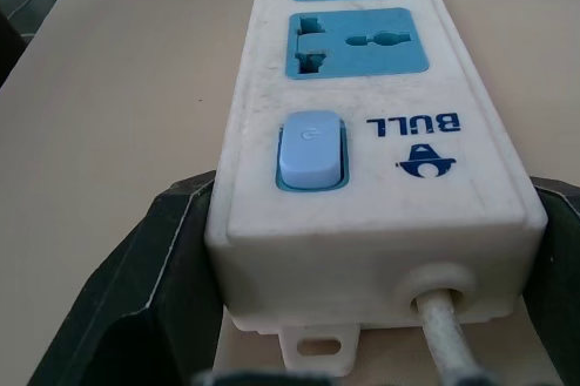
Question: With the blue switch in the right hand and the charger in the left, each pinched across its width, which hand has the smaller gap between its fingers, right arm or left arm?
Answer: Right arm

Question: If a list named the blue switch as the bulky one and the charger as the compact one, would the list contain an error?
Answer: Yes

